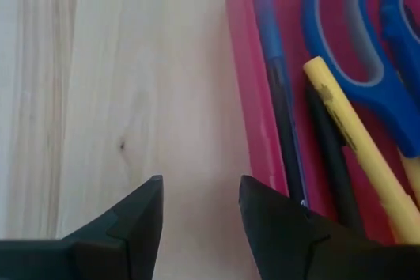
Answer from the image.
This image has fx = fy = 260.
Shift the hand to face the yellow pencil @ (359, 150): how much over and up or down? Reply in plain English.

Aiming the tool tip at the yellow pencil @ (359, 150) without moving forward requires 6.7 centimeters right and 1.4 centimeters up.

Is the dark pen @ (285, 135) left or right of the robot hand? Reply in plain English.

The dark pen @ (285, 135) is positioned to the gripper's right.

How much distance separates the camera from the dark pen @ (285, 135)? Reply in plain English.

In this image, the depth of the dark pen @ (285, 135) is roughly 11.3 centimeters.

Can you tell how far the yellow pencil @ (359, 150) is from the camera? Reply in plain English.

Seen from the camera, the yellow pencil @ (359, 150) lies at a depth of 11.0 centimeters.

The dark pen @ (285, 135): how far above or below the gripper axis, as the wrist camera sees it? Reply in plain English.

In the wrist camera image, the vertical offset of the dark pen @ (285, 135) from the gripper's pointing line is 1.9 centimeters up.

